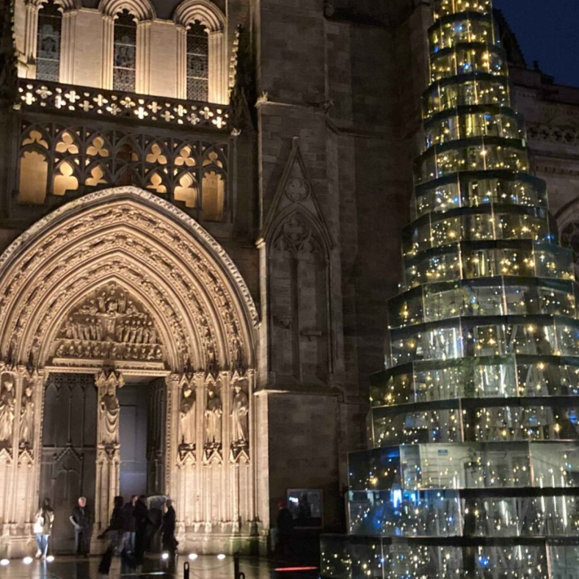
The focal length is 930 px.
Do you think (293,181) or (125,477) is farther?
(125,477)

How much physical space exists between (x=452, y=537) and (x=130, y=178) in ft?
37.5

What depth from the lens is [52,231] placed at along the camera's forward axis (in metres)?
16.2

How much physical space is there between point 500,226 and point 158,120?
10.2m

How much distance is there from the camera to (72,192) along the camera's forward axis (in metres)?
16.4

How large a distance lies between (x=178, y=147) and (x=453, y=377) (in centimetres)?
1058

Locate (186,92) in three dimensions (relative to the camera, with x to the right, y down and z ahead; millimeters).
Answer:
(-2065, -3925, 18507)

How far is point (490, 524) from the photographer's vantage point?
7.06 meters

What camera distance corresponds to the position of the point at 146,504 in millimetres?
16303

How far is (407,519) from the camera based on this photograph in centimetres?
747

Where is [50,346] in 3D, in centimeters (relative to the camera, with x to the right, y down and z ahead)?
(-439, 105, 1715)

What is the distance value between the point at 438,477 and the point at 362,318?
10792mm

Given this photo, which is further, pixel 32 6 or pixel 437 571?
pixel 32 6

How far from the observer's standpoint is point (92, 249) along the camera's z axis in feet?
56.5

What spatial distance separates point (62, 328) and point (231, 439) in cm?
382

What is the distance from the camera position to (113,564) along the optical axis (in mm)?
14712

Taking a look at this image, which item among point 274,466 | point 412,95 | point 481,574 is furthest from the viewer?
point 412,95

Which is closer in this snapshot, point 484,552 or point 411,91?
point 484,552

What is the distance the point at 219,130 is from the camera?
1771cm

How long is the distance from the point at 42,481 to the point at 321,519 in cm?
526

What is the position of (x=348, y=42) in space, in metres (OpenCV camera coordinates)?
(1.25, -5.26, 19.74)

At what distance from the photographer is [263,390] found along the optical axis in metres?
16.4

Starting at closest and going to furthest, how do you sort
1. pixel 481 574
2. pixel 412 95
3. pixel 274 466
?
pixel 481 574
pixel 274 466
pixel 412 95
